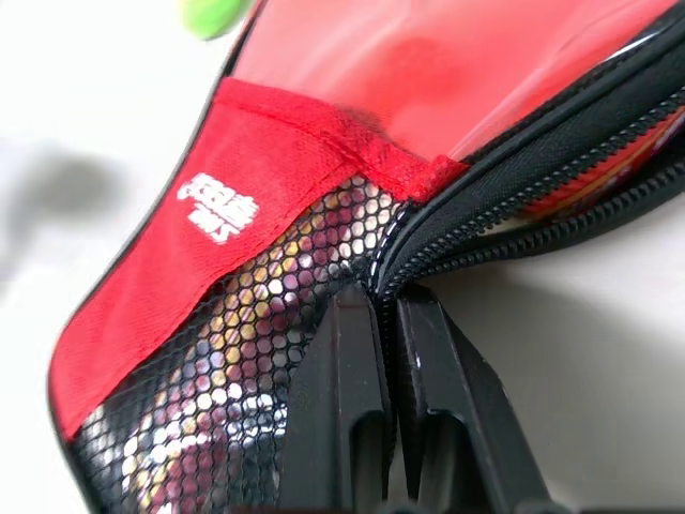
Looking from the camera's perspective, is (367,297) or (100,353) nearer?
(367,297)

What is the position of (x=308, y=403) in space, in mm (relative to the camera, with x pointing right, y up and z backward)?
(-4, -22, -63)

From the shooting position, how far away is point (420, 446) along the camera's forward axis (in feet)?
0.210

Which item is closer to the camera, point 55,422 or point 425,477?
point 425,477

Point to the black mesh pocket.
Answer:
(258, 321)

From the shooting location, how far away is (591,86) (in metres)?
0.068

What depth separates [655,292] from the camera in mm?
84

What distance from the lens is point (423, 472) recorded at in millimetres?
65

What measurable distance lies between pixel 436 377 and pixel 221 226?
0.244ft

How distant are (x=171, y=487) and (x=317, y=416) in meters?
0.065

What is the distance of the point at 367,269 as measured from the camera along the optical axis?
0.301 ft

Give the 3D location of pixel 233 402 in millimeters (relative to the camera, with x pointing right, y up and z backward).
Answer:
(-25, -35, -101)

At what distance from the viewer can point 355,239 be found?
0.312 ft

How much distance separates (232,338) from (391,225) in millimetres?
48

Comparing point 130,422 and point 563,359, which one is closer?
point 563,359

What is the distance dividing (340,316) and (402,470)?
3.1 cm

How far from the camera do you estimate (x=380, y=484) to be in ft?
0.207

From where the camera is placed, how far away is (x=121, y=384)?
0.394ft

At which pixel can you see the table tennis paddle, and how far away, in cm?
[599, 172], 7.5 cm
